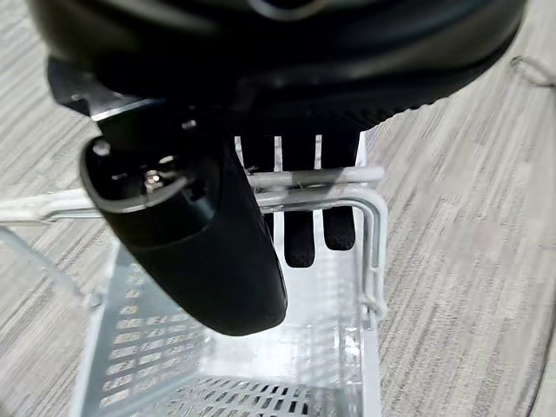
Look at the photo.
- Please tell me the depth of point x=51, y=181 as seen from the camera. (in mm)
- 786 millimetres
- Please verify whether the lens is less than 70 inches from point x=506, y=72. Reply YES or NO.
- YES
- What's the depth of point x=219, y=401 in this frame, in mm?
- 348 millimetres
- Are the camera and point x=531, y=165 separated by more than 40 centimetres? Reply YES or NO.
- YES
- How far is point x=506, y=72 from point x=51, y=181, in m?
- 1.411 metres
